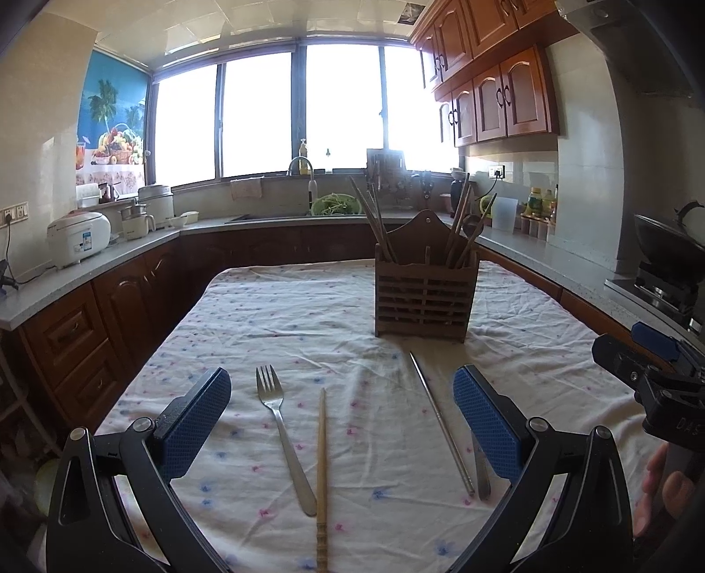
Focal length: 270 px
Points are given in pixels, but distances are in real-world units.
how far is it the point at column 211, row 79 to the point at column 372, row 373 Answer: They're about 2.489 m apart.
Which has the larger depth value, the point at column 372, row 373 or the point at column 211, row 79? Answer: The point at column 211, row 79 is further.
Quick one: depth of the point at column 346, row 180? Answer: I'd estimate 1.783 m.
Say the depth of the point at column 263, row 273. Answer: About 0.663 m.
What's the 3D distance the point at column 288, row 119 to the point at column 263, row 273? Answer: It comes to 1.708 m.
